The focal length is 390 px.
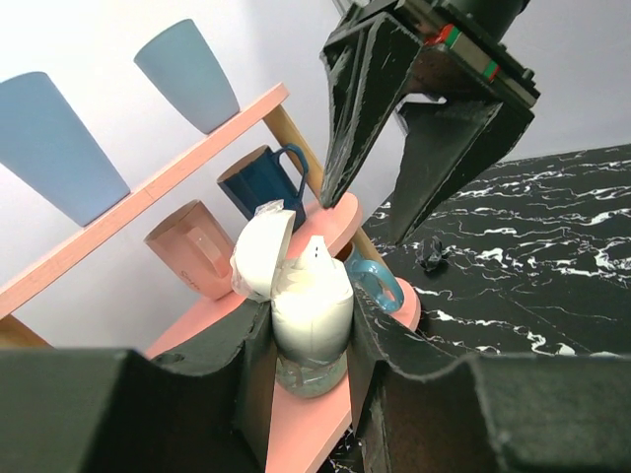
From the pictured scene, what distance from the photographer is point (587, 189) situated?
558 mm

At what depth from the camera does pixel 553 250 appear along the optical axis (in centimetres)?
50.4

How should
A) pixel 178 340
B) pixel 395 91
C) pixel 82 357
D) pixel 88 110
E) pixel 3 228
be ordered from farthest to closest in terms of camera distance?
pixel 88 110 → pixel 3 228 → pixel 178 340 → pixel 395 91 → pixel 82 357

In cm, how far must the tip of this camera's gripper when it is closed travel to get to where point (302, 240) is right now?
33.5

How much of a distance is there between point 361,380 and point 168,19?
72.3 centimetres

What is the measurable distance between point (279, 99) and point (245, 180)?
0.109m

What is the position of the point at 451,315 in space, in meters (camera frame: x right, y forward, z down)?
(0.181, 0.516, 0.102)

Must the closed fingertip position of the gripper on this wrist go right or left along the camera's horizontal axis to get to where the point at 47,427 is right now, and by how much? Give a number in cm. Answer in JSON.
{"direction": "left", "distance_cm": 1.9}

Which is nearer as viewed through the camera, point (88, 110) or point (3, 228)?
point (3, 228)

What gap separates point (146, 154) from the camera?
0.633 m

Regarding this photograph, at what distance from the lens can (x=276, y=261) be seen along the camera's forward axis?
11.0cm

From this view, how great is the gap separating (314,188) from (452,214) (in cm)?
32.1

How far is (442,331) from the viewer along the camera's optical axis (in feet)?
1.651

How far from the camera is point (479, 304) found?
502 mm

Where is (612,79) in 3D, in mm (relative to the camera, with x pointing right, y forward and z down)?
(467, 600, -254)

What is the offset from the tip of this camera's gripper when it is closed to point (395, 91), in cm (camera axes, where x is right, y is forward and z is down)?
(3.4, 0.8, -8.1)

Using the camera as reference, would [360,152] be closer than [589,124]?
Yes

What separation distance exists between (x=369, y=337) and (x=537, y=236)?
0.544m

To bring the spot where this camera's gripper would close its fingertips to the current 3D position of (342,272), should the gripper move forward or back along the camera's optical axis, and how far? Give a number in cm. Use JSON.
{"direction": "back", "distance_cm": 2.2}

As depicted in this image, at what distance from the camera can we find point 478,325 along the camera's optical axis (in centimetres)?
47.6

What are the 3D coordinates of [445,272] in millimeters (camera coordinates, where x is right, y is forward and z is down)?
(198, 592, 50)

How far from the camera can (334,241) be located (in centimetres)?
43.5

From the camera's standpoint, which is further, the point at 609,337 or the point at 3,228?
the point at 3,228

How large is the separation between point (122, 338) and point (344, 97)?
59.2 cm

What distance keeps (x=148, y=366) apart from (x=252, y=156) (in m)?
0.474

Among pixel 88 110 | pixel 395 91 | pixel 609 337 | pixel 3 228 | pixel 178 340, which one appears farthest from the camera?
pixel 88 110

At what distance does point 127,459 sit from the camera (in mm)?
32
